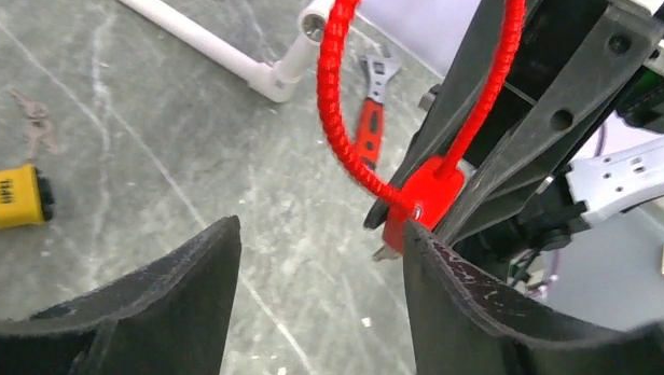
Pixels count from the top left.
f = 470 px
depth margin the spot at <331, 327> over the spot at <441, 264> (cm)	37.3
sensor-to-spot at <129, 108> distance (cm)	47.9
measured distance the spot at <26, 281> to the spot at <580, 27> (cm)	41.7
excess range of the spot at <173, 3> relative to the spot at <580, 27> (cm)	38.3
